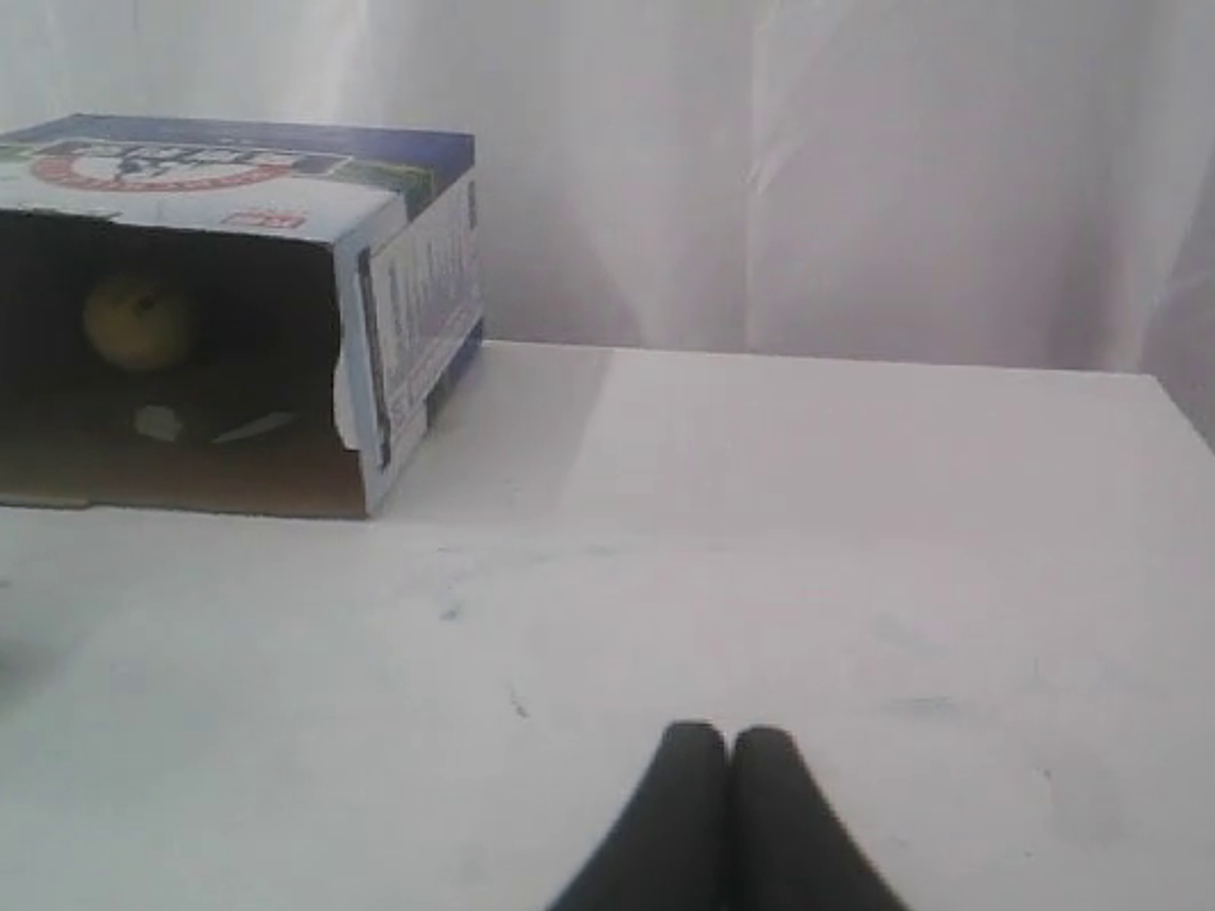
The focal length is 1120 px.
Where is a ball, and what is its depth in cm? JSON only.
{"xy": [135, 320], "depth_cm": 65.2}
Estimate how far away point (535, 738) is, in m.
0.407
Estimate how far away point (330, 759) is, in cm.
39.3
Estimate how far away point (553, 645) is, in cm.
45.8
